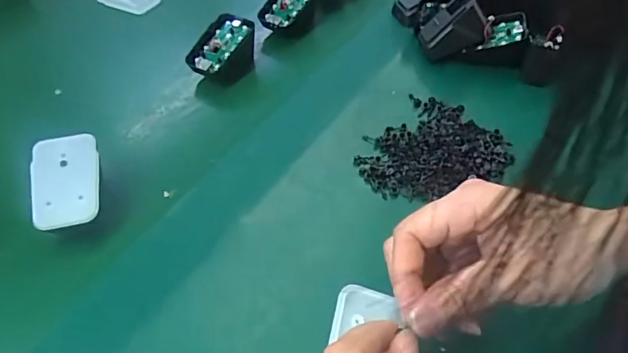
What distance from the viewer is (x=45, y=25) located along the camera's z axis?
0.592m

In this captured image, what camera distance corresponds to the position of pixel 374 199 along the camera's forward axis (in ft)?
1.188

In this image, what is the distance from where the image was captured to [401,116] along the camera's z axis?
1.397ft

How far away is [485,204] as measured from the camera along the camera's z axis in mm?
221

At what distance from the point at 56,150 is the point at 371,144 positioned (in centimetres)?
24.1

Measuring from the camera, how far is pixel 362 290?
230 mm

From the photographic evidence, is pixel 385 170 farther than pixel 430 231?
Yes

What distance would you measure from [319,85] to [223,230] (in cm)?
21.9

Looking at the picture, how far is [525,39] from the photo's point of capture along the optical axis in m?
0.444

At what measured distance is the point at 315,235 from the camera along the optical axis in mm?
335

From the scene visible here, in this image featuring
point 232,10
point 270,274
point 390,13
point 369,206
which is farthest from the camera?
point 232,10

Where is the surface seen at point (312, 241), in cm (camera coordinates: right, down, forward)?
(-0.1, 4.6, 33.3)

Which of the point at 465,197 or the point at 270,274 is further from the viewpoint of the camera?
the point at 270,274

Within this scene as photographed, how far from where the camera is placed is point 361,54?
1.645 ft

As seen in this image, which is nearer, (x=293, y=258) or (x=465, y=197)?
(x=465, y=197)

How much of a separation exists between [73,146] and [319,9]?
0.303m

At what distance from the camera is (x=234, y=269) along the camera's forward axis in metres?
0.317

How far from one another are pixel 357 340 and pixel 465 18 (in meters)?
0.368

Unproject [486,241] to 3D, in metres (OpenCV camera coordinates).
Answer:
(0.082, 0.031, 0.222)

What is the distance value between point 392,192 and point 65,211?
9.21 inches

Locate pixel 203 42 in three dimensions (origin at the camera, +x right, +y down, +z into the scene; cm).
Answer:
(-10.7, -13.0, 45.3)

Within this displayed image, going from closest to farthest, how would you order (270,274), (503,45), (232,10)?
(270,274)
(503,45)
(232,10)
